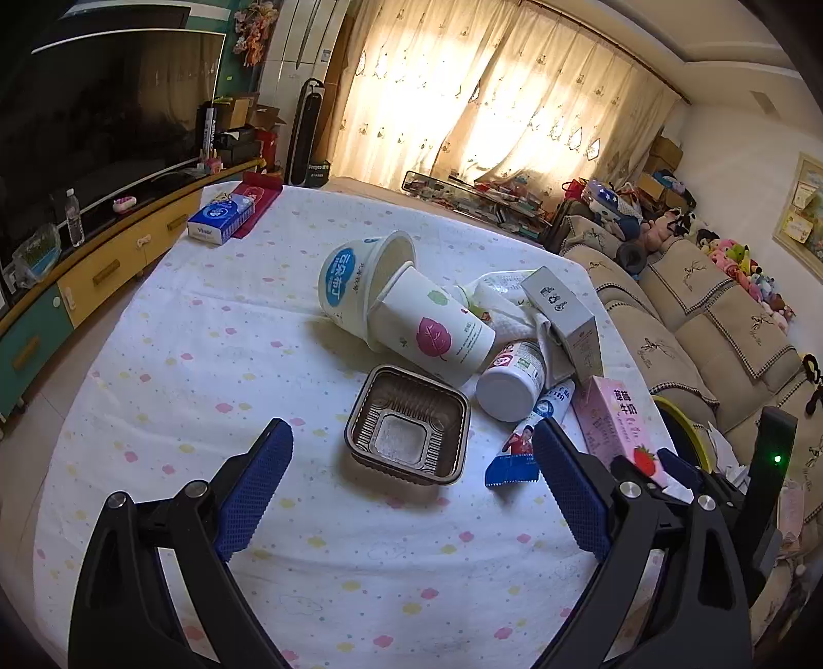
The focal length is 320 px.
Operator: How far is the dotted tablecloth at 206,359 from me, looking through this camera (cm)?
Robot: 19.7 cm.
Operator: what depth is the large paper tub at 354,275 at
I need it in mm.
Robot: 208 mm from the camera.
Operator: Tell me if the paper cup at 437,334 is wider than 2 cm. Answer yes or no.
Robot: Yes
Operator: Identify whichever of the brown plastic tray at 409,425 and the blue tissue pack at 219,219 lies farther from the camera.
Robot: The more distant is the blue tissue pack.
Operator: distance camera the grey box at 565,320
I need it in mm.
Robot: The camera is 224 mm from the grey box at 565,320.
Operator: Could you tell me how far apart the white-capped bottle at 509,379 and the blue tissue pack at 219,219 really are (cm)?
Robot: Somewhere around 33.4 cm.
